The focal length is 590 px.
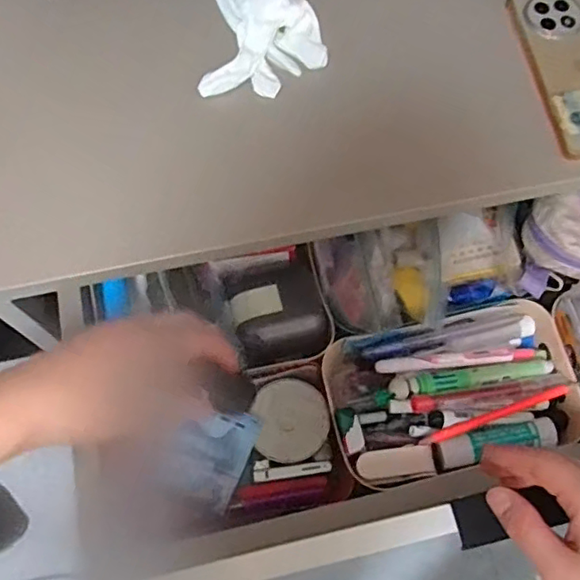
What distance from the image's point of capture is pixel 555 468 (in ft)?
1.049

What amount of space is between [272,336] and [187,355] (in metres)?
0.128

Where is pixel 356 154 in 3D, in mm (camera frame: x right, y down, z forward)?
(58, -116, 515)

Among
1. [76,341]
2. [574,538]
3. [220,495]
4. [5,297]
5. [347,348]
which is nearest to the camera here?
[574,538]

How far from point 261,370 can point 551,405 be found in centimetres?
26.0

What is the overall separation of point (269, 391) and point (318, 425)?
5.1 cm

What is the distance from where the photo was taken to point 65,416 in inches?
12.98

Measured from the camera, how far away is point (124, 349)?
0.357 meters

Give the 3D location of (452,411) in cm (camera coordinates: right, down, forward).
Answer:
(13.4, 10.1, 47.8)

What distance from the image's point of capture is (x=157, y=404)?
36.4 centimetres

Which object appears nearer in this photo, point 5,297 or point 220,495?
point 5,297

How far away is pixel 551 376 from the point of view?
1.634 feet

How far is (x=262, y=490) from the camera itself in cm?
49.8

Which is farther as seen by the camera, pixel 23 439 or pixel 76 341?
pixel 76 341

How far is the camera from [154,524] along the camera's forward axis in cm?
49.7

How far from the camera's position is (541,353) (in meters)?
0.526

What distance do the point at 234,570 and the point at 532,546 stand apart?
185mm

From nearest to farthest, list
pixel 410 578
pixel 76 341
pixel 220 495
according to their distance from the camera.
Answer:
pixel 76 341 → pixel 220 495 → pixel 410 578

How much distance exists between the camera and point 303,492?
0.507 metres

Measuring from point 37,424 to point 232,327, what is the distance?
209mm

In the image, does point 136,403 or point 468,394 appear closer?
point 136,403

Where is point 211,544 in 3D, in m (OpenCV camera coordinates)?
(-0.059, 0.189, 0.431)

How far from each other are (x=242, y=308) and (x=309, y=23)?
234 mm
